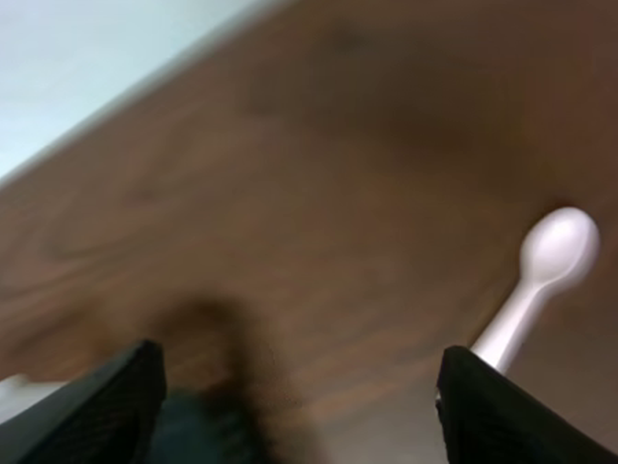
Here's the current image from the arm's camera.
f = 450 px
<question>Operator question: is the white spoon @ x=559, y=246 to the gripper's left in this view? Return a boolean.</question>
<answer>false</answer>
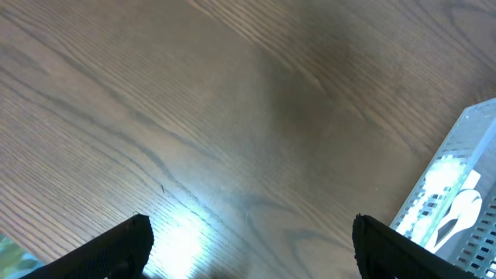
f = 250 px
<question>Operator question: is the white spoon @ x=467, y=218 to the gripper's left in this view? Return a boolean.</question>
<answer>false</answer>
